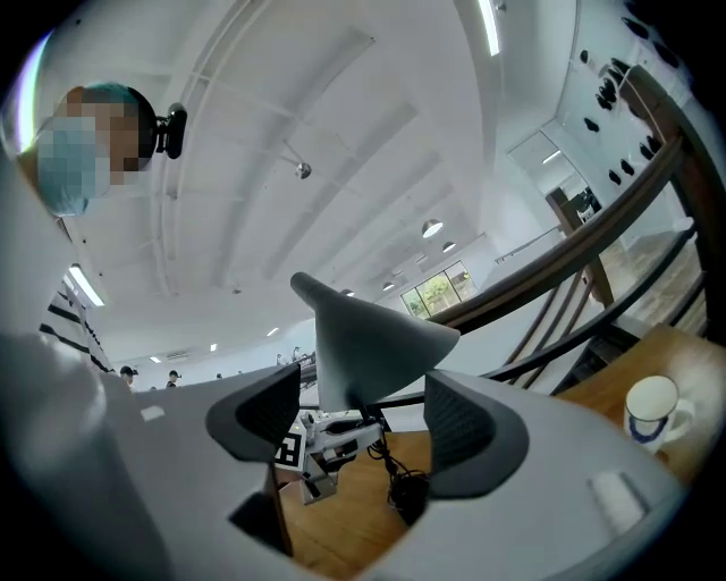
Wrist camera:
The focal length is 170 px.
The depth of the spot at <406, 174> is 3.6 metres.
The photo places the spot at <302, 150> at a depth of 2.2 metres.
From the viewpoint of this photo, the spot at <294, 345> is 6.2 metres away.
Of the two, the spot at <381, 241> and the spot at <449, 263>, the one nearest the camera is the spot at <381, 241>.
